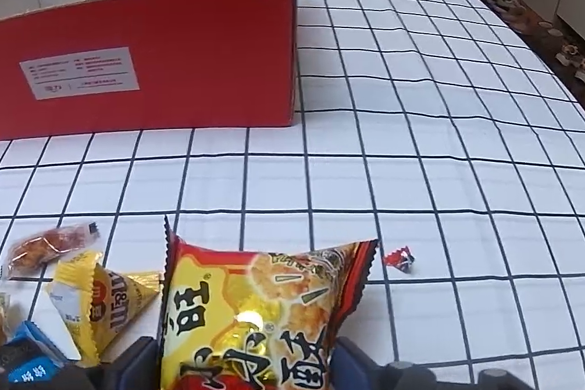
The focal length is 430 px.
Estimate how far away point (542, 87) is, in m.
0.320
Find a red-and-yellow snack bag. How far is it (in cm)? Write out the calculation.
Location: (250, 324)
Edge pixels: (162, 330), (329, 358)
Size in pixels = sqrt((329 - 162)^2 + (358 - 330)^2) = 169 px
Actual size ≈ 5.3 cm
Depth = focal length * actual size / size in pixels = 430 * 5.3 / 169 = 13.5 cm
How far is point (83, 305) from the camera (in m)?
0.178
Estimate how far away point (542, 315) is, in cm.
19.5
